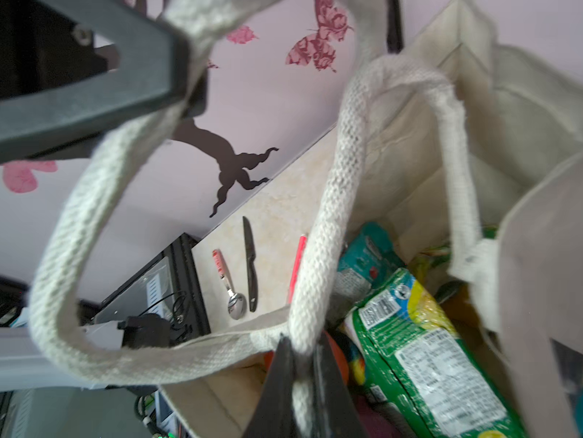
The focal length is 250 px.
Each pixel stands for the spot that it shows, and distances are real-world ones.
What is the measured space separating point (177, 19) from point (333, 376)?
0.325ft

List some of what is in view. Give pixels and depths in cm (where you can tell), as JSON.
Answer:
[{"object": "green snack packet", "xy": [417, 341], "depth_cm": 19.9}, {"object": "teal packet", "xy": [364, 250]}]

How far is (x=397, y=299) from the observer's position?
8.26 inches

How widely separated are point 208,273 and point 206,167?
0.233 metres

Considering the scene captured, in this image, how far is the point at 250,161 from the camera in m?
0.641

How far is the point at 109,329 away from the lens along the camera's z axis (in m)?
0.341

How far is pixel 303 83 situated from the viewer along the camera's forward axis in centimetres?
58.3

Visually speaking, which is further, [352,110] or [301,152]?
[301,152]

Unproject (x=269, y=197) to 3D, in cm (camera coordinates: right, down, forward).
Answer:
(-5.3, -5.0, 59.1)

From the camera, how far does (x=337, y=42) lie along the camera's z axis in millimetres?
563

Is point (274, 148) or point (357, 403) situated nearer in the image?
point (357, 403)

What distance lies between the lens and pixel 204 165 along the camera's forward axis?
59.2cm

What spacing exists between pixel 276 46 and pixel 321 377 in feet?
1.925

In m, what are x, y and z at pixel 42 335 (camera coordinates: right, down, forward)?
(-0.075, 0.033, 0.079)

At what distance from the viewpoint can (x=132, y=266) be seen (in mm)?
663

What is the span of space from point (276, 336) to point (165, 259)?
627mm

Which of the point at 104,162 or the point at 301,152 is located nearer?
the point at 104,162

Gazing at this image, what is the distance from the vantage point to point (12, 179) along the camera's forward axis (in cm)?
45.3
